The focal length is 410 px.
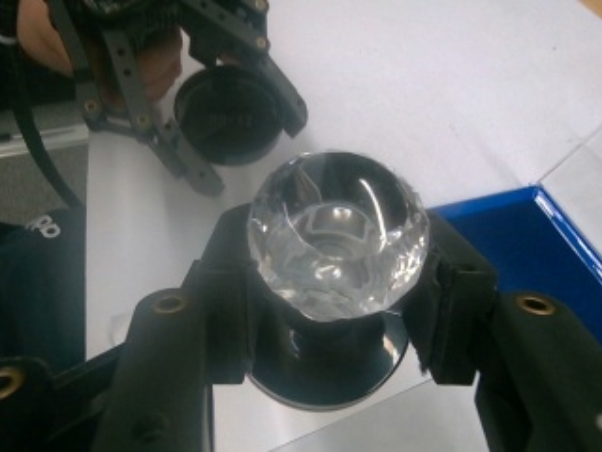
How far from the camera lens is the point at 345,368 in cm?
9.4

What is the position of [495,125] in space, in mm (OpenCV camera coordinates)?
(149, -77, 315)

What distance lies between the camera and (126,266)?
23.1 centimetres

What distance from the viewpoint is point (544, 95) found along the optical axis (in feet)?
1.115

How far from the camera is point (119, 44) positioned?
0.188m

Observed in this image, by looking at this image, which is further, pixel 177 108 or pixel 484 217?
pixel 484 217

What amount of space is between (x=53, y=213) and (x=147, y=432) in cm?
29.8

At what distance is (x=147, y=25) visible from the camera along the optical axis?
0.659 ft

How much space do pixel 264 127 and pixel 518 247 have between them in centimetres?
15.7

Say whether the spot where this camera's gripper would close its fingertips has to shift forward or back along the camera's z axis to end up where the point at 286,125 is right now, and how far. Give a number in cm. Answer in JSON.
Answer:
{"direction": "forward", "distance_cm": 9.7}

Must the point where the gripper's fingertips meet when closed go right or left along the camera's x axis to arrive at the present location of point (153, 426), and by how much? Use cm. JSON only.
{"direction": "left", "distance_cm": 2.5}

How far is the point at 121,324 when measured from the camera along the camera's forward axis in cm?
21.0

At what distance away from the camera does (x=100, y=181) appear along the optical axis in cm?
26.6

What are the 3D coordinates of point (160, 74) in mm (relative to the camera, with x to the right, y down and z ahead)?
(-83, -90, 240)

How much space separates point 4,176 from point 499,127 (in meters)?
1.309

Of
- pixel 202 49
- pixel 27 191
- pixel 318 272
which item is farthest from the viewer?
pixel 27 191

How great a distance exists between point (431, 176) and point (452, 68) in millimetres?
134

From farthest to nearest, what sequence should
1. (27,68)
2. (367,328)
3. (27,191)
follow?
1. (27,191)
2. (27,68)
3. (367,328)

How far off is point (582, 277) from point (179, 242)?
8.90 inches

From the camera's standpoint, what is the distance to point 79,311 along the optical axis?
24.7 centimetres

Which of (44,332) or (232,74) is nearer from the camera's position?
(232,74)

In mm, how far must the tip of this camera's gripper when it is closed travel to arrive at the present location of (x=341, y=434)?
114

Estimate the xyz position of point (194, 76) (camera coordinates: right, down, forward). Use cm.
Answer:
(-5.2, -7.3, 19.7)

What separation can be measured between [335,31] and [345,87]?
8.5 centimetres

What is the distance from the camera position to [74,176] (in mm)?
1114

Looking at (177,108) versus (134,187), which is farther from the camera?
(134,187)

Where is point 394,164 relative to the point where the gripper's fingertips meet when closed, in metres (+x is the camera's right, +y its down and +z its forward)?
(0.058, -0.049, 0.173)
